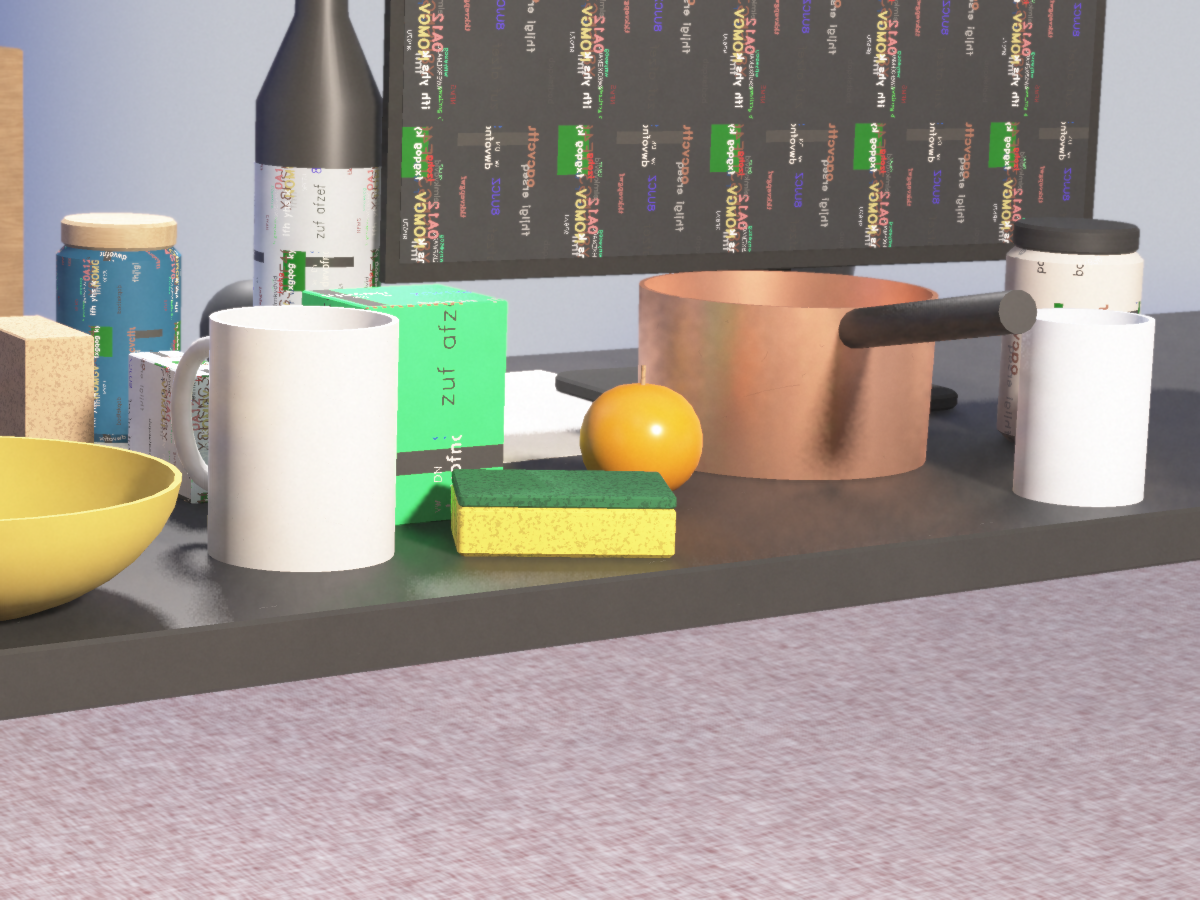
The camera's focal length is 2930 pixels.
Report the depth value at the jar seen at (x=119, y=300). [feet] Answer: about 5.3 ft
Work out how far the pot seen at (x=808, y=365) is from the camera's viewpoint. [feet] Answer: about 5.2 ft
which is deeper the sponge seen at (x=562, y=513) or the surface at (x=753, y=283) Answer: the surface at (x=753, y=283)
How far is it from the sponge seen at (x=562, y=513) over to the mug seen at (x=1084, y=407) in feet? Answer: about 1.1 ft
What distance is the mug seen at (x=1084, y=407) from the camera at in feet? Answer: about 5.1 ft
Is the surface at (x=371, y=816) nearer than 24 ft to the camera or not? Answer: yes
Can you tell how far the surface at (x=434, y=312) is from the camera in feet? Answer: about 4.7 ft
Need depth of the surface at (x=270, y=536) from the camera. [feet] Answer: about 4.4 ft
